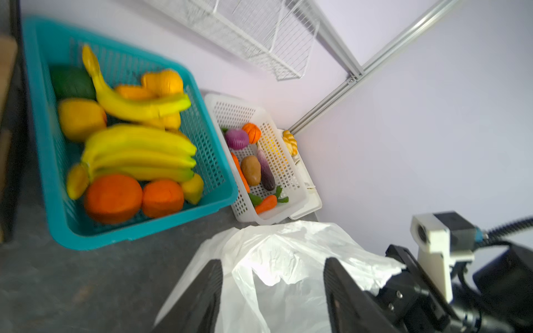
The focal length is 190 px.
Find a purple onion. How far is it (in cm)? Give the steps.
Position in the image: (237, 140)
Edge pixels: (237, 129), (237, 149)
Size in the image = 149 - 129 = 20 px
True size ≈ 5.9 cm
Depth = focal length × true size / size in the image = 190 × 5.9 / 20 = 56.0 cm
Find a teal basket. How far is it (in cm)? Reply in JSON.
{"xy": [54, 42], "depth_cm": 29.6}
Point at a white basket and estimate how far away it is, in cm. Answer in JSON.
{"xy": [232, 112], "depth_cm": 57.3}
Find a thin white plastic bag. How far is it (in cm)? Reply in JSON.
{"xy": [273, 258], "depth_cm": 20.2}
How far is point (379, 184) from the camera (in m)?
0.71
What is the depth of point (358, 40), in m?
0.59
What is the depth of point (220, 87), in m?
0.56
